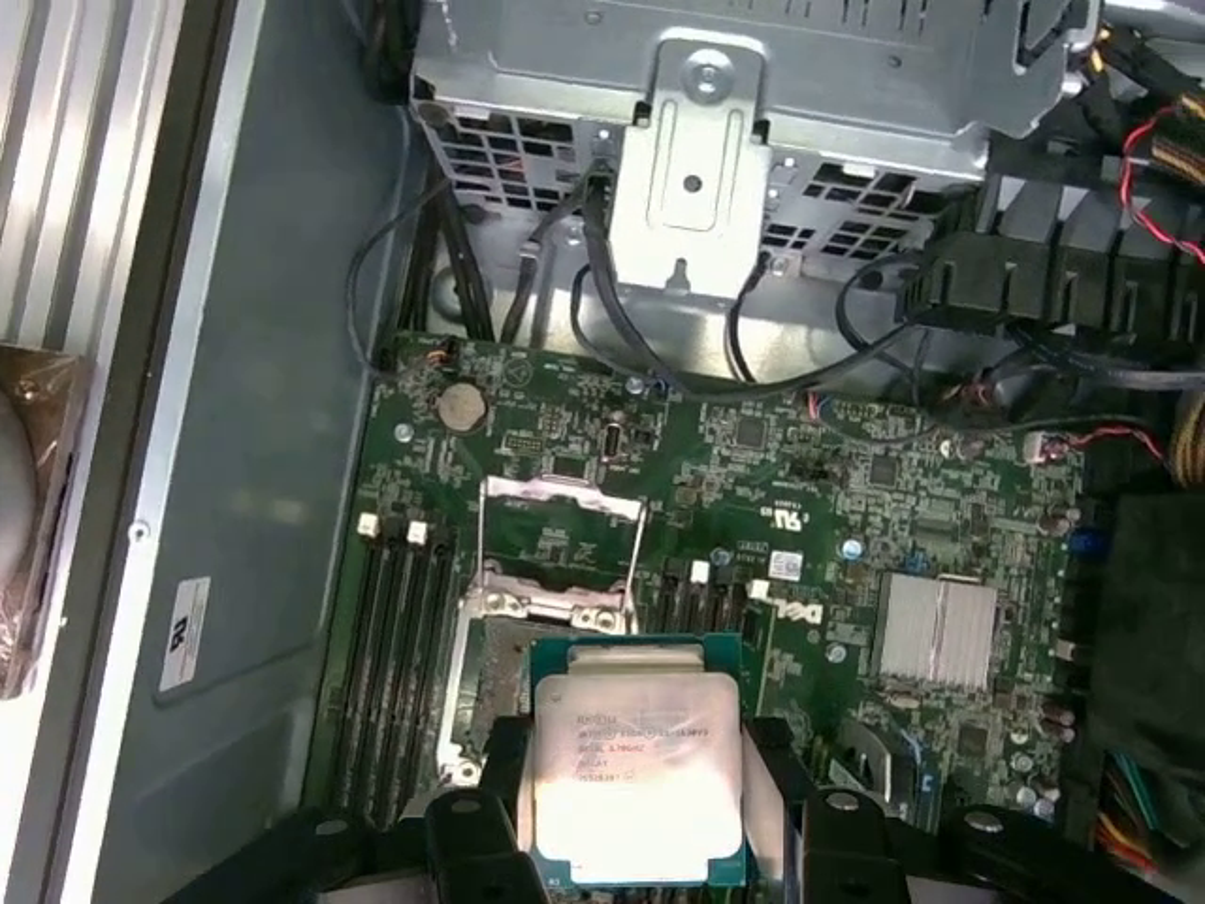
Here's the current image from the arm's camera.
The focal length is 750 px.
Input: The heatsink: how wide? Answer in inches.
Output: Maybe 1.8 in.
Input: Find the distance between the heatsink and the camera. Answer in inches.
Output: The depth is 11.9 in.
Input: When you look at this photo, can you tell me which of the two, the cpu cover or the silver drive cage, is positioned farther away from the camera that took it?
Output: The cpu cover is the farther one.
